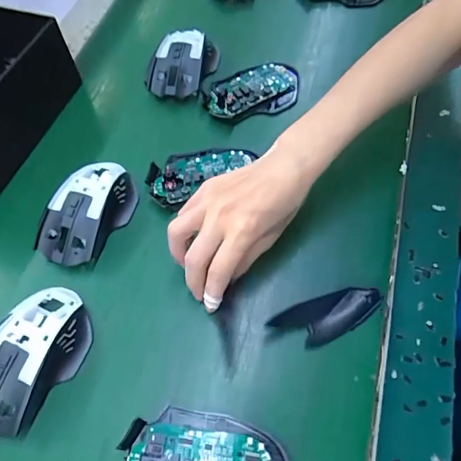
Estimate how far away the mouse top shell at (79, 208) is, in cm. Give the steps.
Edge pixels: (124, 167), (48, 260)
True span: about 11.3 cm
Span in the image = sqrt((124 - 48)^2 + (260 - 167)^2) = 120 px
Focal length: about 410 px
Distance = focal length * true span / span in the image = 410 * 11.3 / 120 = 38.6 cm
